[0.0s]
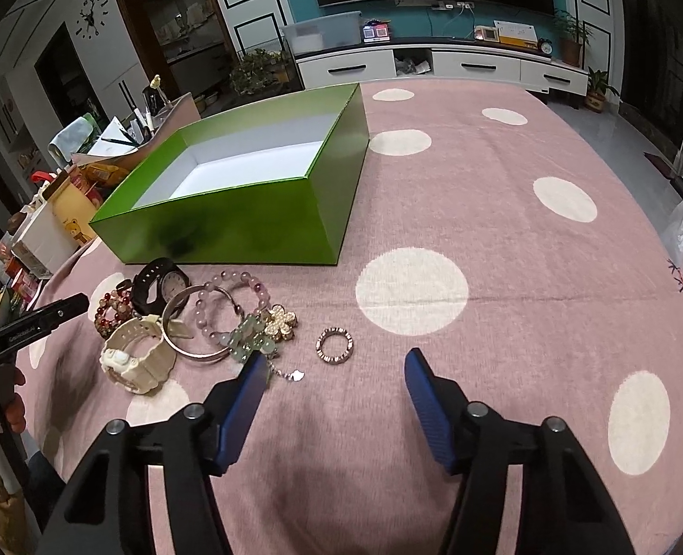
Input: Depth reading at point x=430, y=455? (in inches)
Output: 4.6
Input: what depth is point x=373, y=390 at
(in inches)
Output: 5.6
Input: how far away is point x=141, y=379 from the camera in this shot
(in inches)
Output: 5.8
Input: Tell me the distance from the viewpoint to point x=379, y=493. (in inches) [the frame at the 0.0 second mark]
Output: 4.3
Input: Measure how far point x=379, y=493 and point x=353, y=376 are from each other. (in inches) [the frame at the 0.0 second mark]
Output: 2.6
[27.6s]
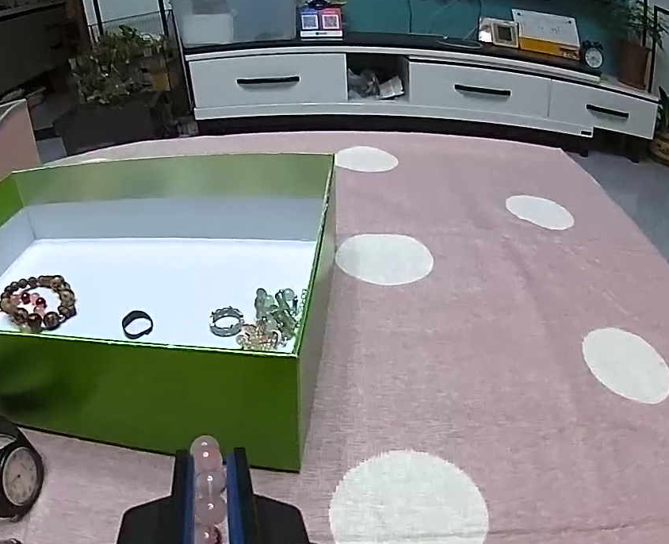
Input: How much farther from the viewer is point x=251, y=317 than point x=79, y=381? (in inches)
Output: 4.4
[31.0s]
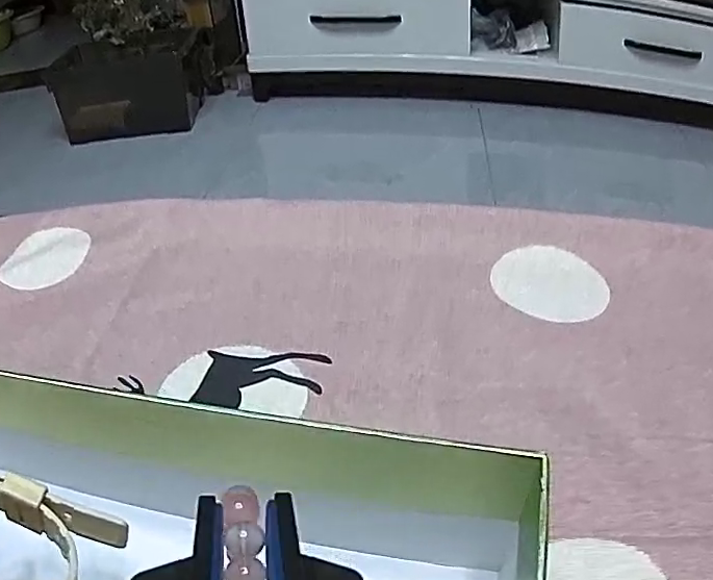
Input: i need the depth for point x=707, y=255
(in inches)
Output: 15.1
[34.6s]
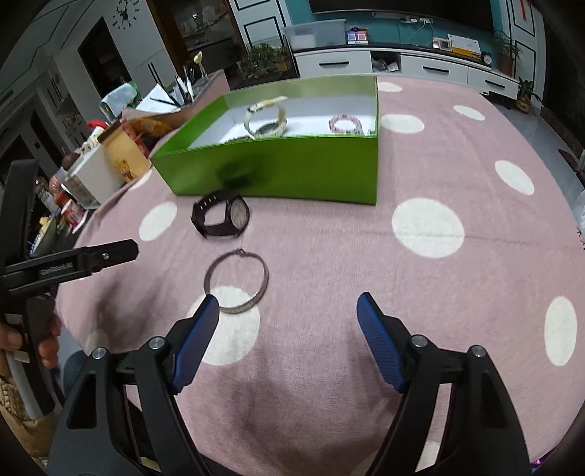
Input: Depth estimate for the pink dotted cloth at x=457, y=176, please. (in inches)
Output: 7.8
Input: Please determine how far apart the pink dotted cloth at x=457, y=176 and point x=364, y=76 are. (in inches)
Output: 7.6
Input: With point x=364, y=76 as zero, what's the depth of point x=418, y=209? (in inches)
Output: -2.6
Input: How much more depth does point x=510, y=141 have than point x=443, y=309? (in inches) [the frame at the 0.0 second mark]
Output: 4.1
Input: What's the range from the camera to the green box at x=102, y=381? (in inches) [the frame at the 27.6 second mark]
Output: 7.2
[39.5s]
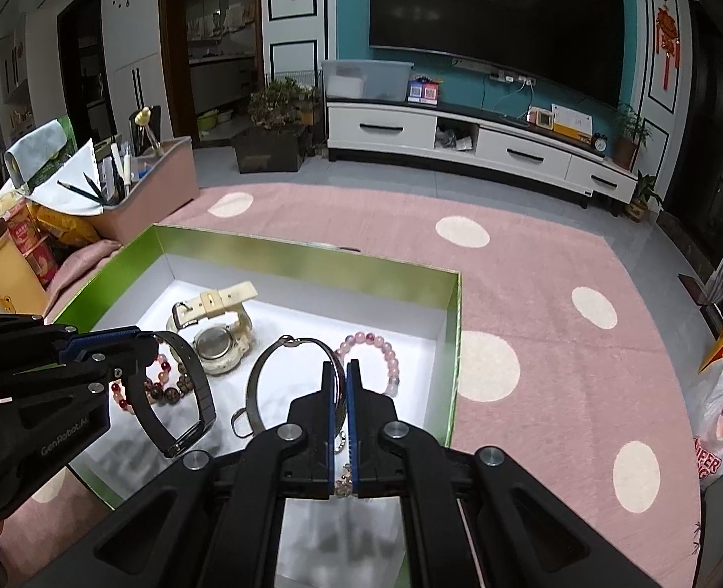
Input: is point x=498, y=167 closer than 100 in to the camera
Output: yes
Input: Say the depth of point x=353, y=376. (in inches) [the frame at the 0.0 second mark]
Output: 5.9
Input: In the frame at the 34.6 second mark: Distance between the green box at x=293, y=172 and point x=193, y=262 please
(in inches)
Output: 5.2
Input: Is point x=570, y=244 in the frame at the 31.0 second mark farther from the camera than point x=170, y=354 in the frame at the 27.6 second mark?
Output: yes
